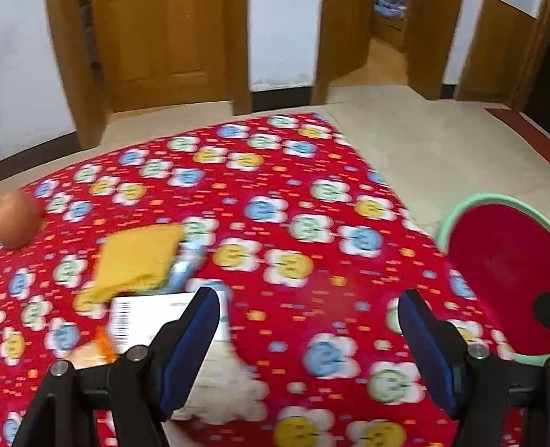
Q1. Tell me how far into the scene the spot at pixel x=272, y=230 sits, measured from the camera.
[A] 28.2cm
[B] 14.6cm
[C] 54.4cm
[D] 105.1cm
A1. A

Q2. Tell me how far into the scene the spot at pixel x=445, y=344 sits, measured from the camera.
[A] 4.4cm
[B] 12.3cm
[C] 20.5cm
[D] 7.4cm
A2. D

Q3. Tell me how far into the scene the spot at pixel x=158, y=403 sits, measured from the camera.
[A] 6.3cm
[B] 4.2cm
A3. A

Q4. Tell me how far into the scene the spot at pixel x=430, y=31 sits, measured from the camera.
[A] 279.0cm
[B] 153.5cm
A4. B

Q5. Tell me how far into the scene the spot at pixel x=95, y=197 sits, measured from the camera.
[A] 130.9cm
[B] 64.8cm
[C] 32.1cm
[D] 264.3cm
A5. C

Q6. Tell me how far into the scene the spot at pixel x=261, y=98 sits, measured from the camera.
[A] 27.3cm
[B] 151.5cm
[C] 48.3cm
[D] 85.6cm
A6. B

